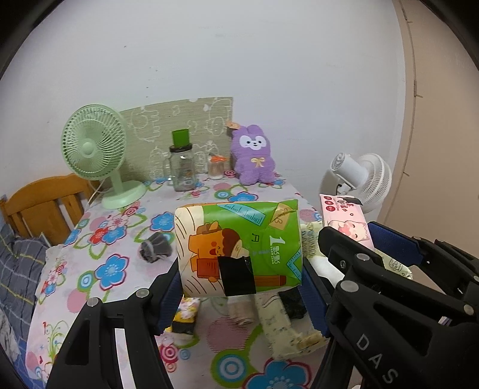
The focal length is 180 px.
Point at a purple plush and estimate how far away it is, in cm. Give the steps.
Pixel: (255, 165)
Opposite edges: (235, 158), (270, 151)
Span in pixels = √((270 - 235)² + (158 - 151)²) = 36 px
Real span ≈ 12.0 cm
Depth = focal length × real span / span in pixels = 180 × 12.0 / 36 = 60.0 cm
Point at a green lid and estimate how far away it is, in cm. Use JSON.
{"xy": [180, 135], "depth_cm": 47.4}
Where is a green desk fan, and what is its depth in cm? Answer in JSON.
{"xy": [93, 135], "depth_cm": 31.5}
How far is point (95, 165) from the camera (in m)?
0.360
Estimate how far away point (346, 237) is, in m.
0.095
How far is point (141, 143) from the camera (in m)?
0.565
